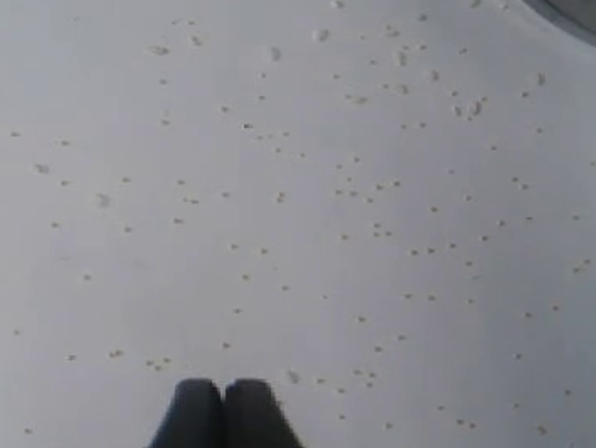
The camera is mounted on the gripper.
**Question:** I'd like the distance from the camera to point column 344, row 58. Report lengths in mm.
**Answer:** roughly 309 mm

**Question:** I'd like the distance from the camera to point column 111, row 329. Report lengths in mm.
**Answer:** roughly 281 mm

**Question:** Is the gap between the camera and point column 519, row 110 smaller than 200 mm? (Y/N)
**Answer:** N

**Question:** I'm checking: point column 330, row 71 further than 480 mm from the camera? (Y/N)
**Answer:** N

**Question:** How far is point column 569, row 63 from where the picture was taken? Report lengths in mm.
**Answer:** roughly 330 mm

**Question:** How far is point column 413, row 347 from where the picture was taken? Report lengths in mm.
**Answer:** roughly 306 mm

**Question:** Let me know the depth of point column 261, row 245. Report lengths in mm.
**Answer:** roughly 296 mm

